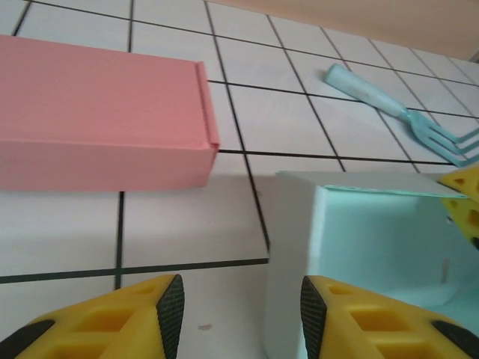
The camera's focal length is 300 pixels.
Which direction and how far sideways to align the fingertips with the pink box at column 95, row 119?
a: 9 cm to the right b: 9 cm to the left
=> b
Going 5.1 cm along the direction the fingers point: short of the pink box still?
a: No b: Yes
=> b
